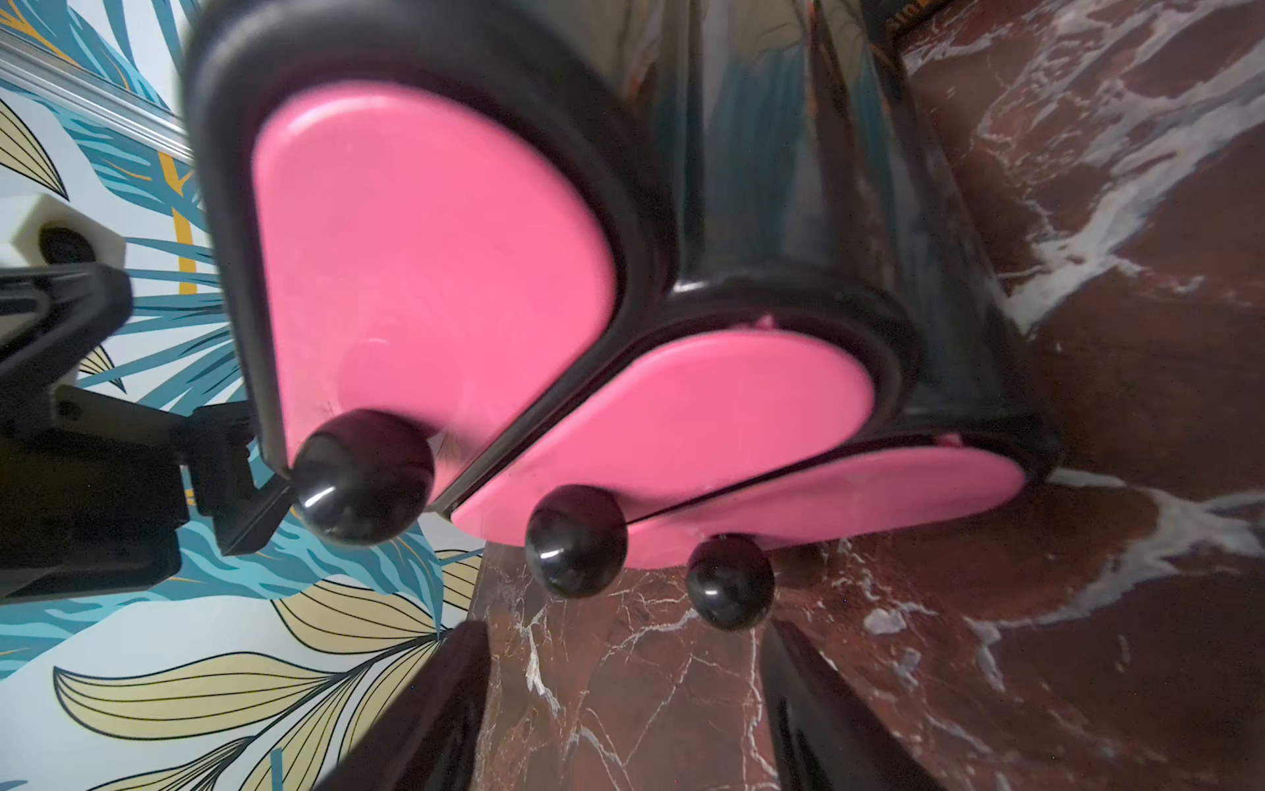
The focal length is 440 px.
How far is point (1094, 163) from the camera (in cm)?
13.2
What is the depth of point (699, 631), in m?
0.205
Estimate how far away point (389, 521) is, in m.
0.088
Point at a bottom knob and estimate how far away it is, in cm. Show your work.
Pixel: (730, 583)
Opposite edges: (685, 586), (774, 580)
Span in the image = sqrt((774 - 685)^2 + (586 - 580)^2) = 89 px
Physical span ≈ 3.0 cm
Distance from the camera = focal length * physical span / span in the image = 440 * 3.0 / 89 = 14.8 cm
